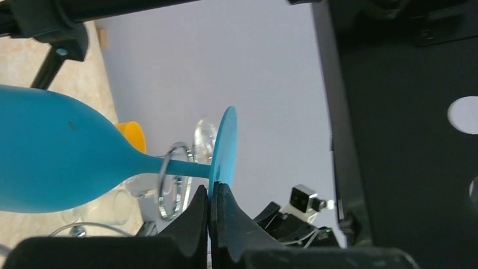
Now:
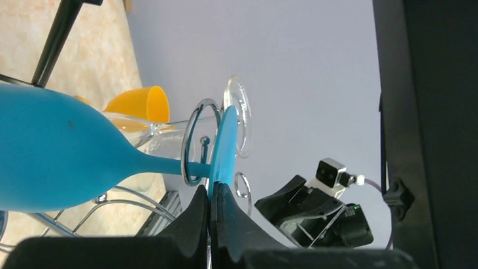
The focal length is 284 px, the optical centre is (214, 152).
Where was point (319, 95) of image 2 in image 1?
[287, 124]
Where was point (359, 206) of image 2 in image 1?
[330, 229]
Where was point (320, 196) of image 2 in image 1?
[294, 221]
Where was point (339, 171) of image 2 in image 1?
[311, 196]
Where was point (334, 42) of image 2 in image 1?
[298, 75]
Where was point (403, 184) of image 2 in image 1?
[353, 214]
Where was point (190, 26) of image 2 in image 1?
[164, 61]
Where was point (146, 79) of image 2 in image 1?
[122, 115]
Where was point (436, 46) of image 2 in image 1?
[367, 101]
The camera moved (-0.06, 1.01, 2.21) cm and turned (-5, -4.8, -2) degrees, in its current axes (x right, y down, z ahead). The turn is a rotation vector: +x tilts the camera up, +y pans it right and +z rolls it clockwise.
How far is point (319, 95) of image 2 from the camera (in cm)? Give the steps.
Same point in image 1: (287, 124)
Lens distortion: small
Without the rotation = (287, 124) rotated by (5, 4.8, 2) degrees = (316, 101)
Parallax in y = 101 - 95 = 6 px, too small to triangulate
Depth ≈ 73.0 cm
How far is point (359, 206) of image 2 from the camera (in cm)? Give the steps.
Same point in image 1: (330, 229)
Lens distortion: small
Without the rotation = (330, 229) rotated by (5, 4.8, 2) degrees = (354, 210)
Parallax in x = 354 - 359 = -5 px, too small to triangulate
Depth ≈ 51.4 cm
